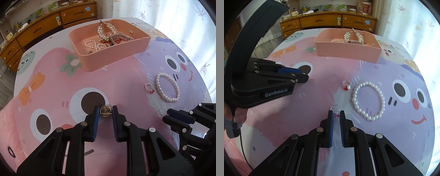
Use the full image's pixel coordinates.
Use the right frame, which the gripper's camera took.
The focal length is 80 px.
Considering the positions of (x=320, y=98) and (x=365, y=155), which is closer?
(x=365, y=155)

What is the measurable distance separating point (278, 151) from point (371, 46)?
32.8 centimetres

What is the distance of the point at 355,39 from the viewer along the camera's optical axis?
0.261 m

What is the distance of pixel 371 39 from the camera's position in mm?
223

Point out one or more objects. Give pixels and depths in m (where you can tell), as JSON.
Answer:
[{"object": "pink stone", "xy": [335, 111], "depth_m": 0.139}, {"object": "pink tray", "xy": [345, 50], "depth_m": 0.190}, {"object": "red stone", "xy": [346, 85], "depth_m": 0.160}, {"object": "pearl bracelet", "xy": [368, 101]}]

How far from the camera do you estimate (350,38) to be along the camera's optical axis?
0.857 ft

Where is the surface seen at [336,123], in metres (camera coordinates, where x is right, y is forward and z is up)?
(0.001, 0.131, -0.050)

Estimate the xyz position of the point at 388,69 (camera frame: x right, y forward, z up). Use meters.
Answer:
(0.152, 0.196, 0.068)

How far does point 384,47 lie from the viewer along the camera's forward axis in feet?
0.857

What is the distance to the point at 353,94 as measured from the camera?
0.506 feet

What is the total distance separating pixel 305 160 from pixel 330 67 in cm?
18.9

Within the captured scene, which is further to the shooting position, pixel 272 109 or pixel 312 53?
pixel 312 53

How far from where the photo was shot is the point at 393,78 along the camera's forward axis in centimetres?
17.9

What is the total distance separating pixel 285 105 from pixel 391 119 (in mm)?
215

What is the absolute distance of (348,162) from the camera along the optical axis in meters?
0.098

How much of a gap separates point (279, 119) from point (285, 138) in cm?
4.1

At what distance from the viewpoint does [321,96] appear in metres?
0.156

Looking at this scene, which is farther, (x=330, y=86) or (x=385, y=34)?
(x=385, y=34)
